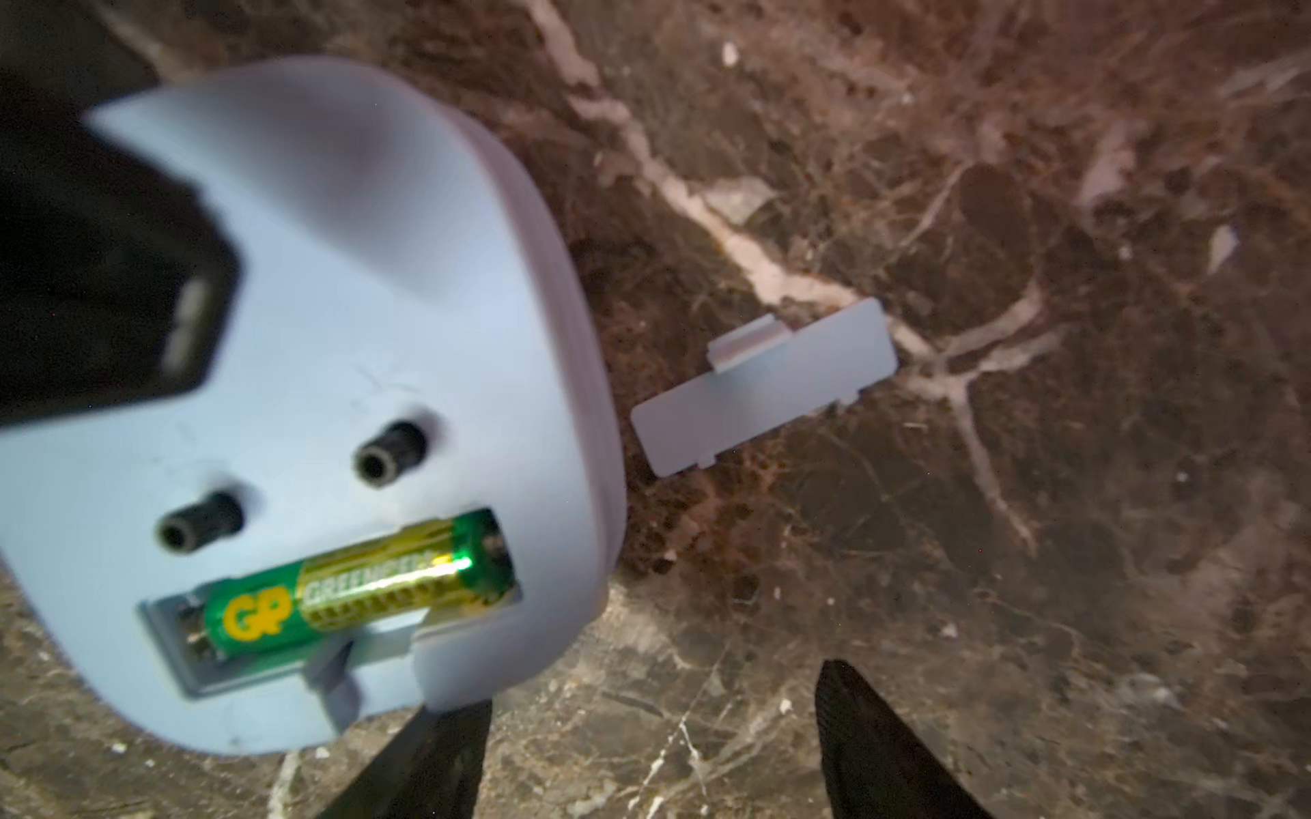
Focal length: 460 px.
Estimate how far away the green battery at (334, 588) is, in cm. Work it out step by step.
Actual size ≈ 4.9 cm
Endpoints: (190, 616), (506, 556)
Size in pixels = √((506 − 190)² + (616 − 556)²) = 322 px
Depth = focal length × actual size / size in pixels = 460 × 4.9 / 322 = 7.0 cm
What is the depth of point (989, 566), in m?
0.112
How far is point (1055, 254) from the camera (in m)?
0.097
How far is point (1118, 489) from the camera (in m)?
0.108
